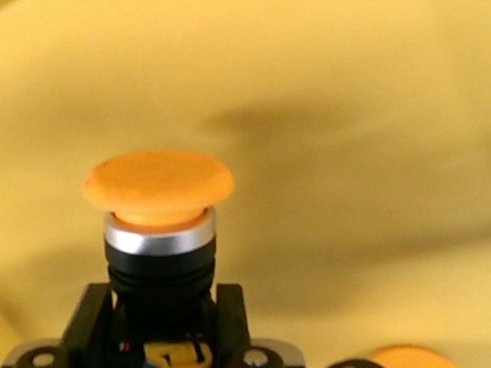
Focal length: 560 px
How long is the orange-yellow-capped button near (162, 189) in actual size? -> 3.6 centimetres.
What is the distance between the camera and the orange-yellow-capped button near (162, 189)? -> 13.4 centimetres.
